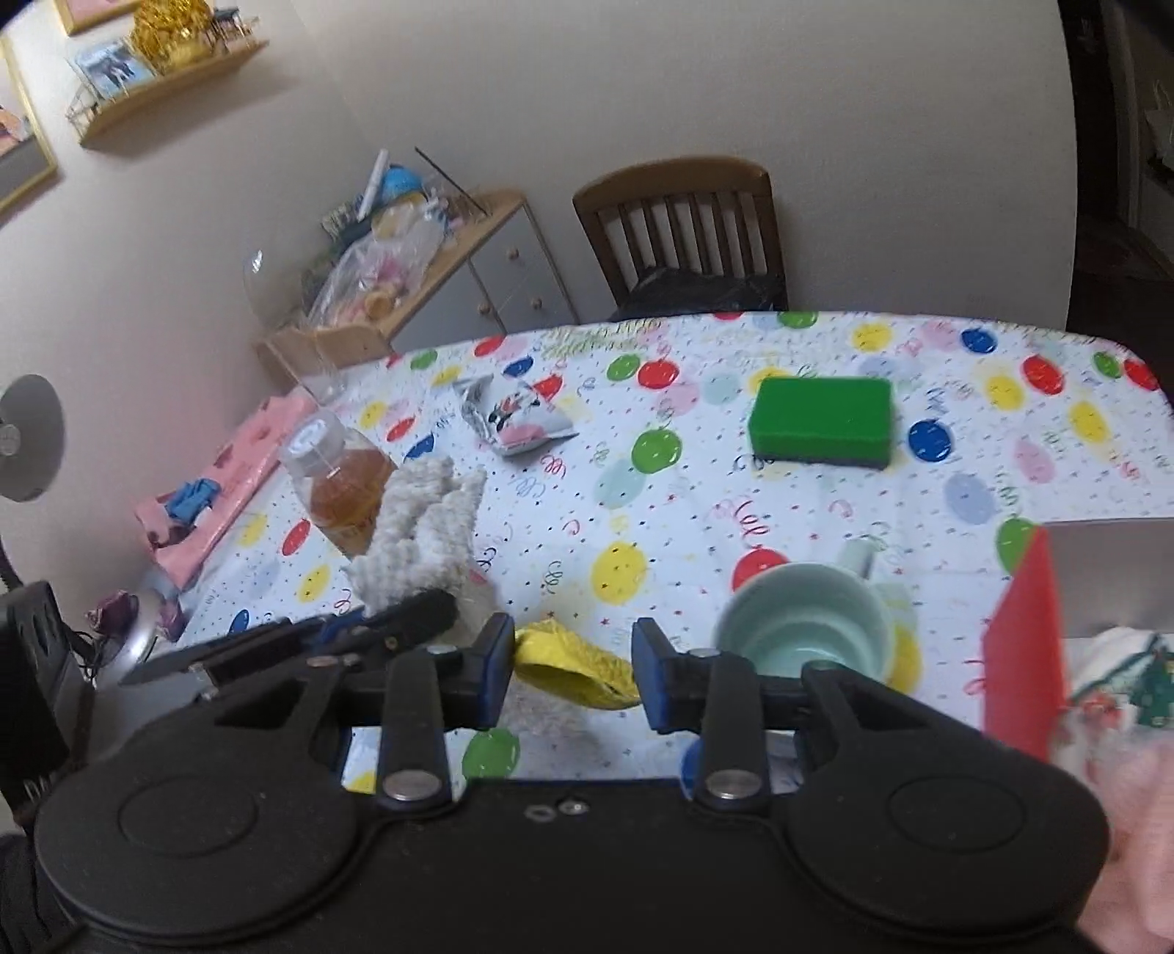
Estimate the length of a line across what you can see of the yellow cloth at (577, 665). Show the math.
Physical span ≈ 1.9 cm
Edge pixels: (560, 698), (591, 642)
Span in the image = √((591 − 560)² + (698 − 642)²) = 64 px
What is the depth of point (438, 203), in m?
0.928
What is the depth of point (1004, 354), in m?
0.353
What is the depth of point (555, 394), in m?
0.532
